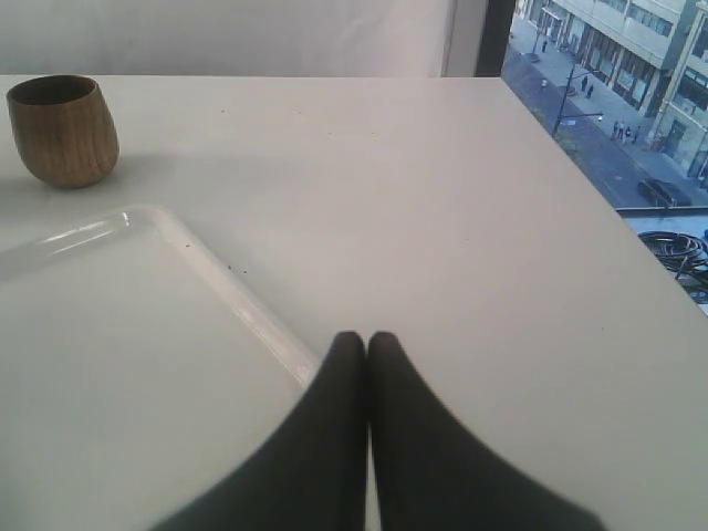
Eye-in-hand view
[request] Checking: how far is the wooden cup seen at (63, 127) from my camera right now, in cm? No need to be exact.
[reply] ~42 cm.
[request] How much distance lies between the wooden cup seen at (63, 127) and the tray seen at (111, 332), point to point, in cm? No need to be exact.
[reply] ~19 cm.
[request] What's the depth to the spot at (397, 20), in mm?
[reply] ~732 mm.
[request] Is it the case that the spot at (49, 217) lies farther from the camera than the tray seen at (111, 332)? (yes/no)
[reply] Yes.
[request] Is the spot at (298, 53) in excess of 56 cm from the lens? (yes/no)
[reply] Yes.
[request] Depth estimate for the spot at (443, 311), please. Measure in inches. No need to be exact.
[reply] ~14 in.
